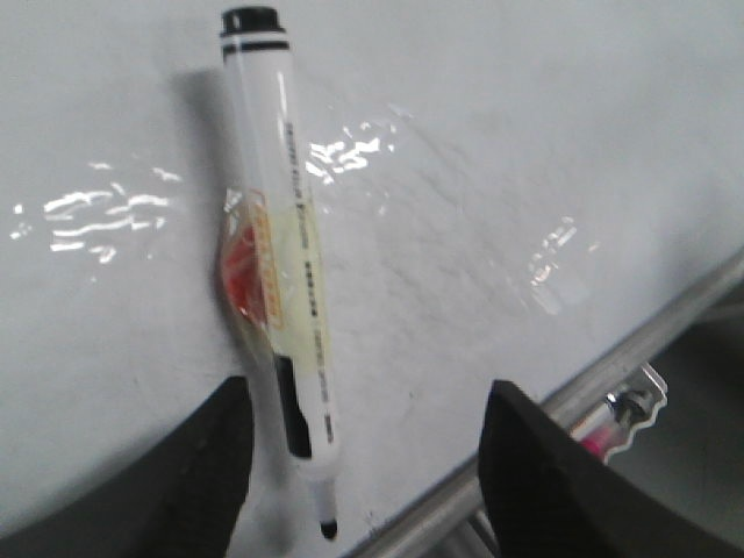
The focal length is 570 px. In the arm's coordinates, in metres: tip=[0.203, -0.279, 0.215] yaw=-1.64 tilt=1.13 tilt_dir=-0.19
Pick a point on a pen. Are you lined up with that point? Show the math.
Pen: pixel (285, 233)
Spot straight below the gripper: (284, 550)
Offset right in the picture ≈ -0.024 m
Offset up in the picture ≈ 0.043 m
Picture right, in the arm's axes = (cos(yaw), sin(yaw)) = (cos(-1.64), sin(-1.64)) = (-0.069, -0.998)
Picture up, in the arm's axes = (-sin(yaw), cos(yaw)) = (0.998, -0.069)
Move = offset right · picture right + offset up · picture up = -0.024 · (-0.069, -0.998) + 0.043 · (0.998, -0.069) = (0.045, 0.021) m
Target = tip + move = (0.203, -0.279) + (0.045, 0.021) = (0.248, -0.258) m
Distance to move = √(0.045² + 0.021²) = 0.050 m
Lined up (within 0.02 m)? 0.050 ≥ 0.02, so no
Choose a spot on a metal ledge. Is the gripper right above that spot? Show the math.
Metal ledge: pixel (651, 337)
Spot straight below the gripper: (284, 550)
Offset right in the picture ≈ 0.195 m
Offset up in the picture ≈ 0.134 m
Picture right, in the arm's axes = (cos(yaw), sin(yaw)) = (cos(-1.64), sin(-1.64)) = (-0.069, -0.998)
Picture up, in the arm's axes = (-sin(yaw), cos(yaw)) = (0.998, -0.069)
Move = offset right · picture right + offset up · picture up = 0.195 · (-0.069, -0.998) + 0.134 · (0.998, -0.069) = (0.120, -0.204) m
Target = tip + move = (0.203, -0.279) + (0.120, -0.204) = (0.323, -0.483) m
Distance to move = √(0.120² + (-0.204)²) = 0.237 m
Lined up (within 0.02 m)? 0.237 ≥ 0.02, so no
